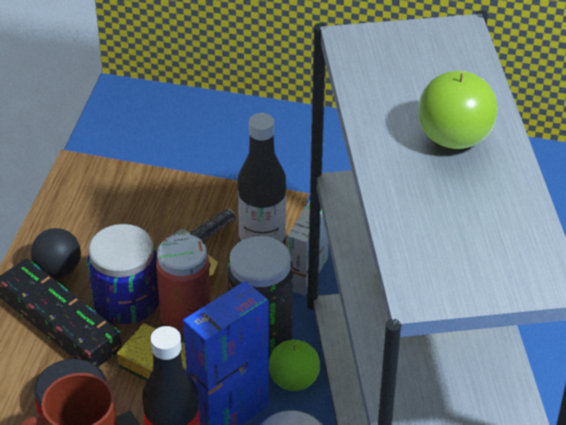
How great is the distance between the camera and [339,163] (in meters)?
2.055

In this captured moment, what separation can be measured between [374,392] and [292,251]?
0.385 m

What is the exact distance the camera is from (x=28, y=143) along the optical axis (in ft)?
10.081

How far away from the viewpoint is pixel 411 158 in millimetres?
1413

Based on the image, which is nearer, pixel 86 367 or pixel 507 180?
pixel 507 180

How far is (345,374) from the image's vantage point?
1.769 metres

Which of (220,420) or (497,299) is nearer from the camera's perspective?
(497,299)

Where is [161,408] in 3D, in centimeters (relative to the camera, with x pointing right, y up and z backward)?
(-12.9, -20.8, -156.9)

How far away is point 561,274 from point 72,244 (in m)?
0.759

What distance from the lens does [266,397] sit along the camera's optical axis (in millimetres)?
1741

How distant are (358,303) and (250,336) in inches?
5.65

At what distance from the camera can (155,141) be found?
208.6cm

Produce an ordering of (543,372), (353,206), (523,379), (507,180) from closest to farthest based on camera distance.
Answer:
(507,180), (523,379), (353,206), (543,372)

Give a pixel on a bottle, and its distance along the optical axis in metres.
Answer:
(169,384), 1.556 metres

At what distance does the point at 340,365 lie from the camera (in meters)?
1.778

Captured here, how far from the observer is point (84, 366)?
175.2 centimetres

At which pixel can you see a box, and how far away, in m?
[229, 356], 1.632 m

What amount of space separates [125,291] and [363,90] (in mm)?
468

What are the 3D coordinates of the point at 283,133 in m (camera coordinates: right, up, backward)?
(0.001, 0.112, -2.099)
